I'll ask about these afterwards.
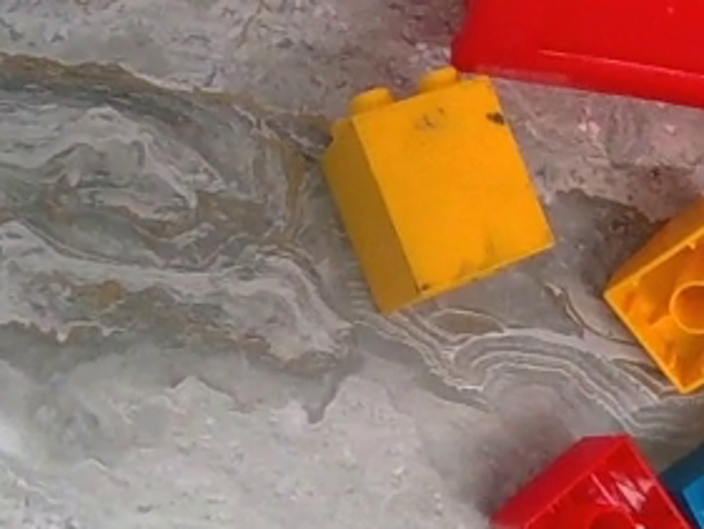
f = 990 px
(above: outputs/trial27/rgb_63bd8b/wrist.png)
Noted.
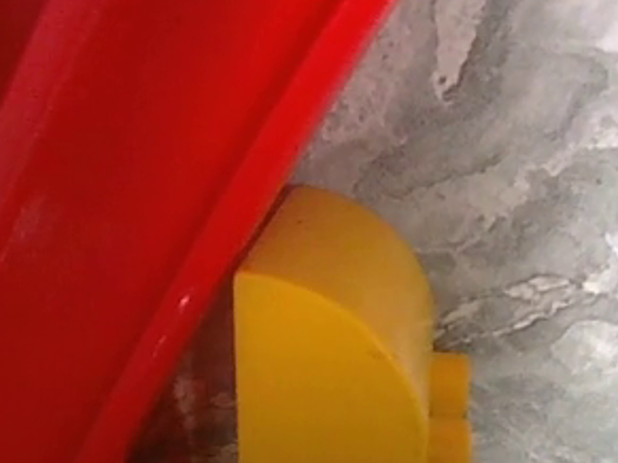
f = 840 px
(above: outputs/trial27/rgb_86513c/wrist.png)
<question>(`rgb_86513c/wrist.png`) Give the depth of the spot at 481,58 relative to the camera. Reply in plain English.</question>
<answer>Depth: 0.100 m.</answer>
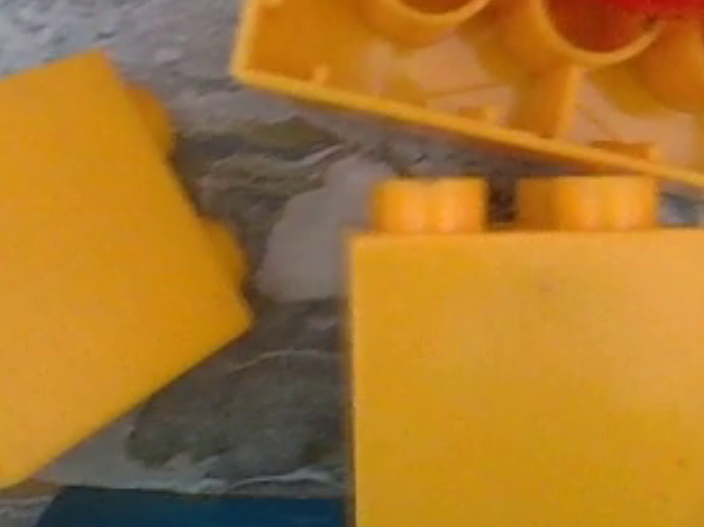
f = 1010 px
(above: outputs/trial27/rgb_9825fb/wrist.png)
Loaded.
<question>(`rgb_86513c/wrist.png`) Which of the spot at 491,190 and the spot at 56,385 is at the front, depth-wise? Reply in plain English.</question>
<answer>The spot at 56,385, by the look of it.</answer>
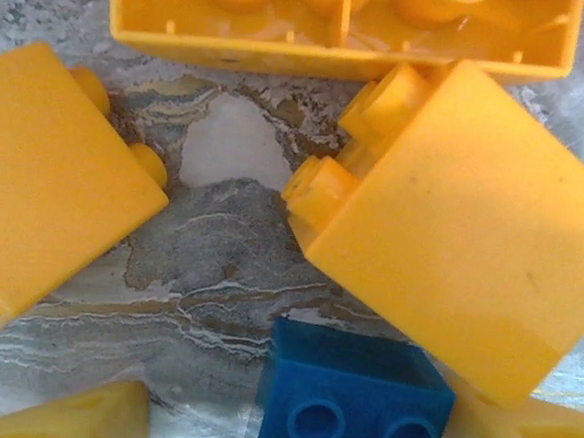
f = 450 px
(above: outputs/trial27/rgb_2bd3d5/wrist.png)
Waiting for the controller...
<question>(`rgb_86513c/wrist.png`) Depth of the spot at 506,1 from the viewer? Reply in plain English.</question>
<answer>Roughly 0.097 m.</answer>
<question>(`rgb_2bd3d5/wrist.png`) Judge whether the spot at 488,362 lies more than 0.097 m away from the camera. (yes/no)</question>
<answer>No</answer>
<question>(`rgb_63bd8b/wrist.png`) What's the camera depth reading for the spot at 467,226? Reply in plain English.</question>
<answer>I'd say 0.199 m.</answer>
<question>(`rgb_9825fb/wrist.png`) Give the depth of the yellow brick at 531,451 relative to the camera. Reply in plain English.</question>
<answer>Looks like 0.085 m.</answer>
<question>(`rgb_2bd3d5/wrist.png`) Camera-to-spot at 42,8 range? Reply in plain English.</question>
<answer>0.078 m, roughly.</answer>
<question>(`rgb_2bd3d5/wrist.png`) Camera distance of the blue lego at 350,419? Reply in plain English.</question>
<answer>Approximately 0.074 m.</answer>
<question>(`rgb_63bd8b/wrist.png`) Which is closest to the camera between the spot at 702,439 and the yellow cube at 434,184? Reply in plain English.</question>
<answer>The yellow cube at 434,184 is nearer the lens.</answer>
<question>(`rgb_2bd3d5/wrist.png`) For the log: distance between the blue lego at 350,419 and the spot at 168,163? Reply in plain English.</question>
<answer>They're about 0.056 m apart.</answer>
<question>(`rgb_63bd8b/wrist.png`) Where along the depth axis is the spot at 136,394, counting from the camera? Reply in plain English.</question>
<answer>Somewhere near 0.208 m.</answer>
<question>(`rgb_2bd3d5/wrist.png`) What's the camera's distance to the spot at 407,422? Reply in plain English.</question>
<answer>I'd say 0.073 m.</answer>
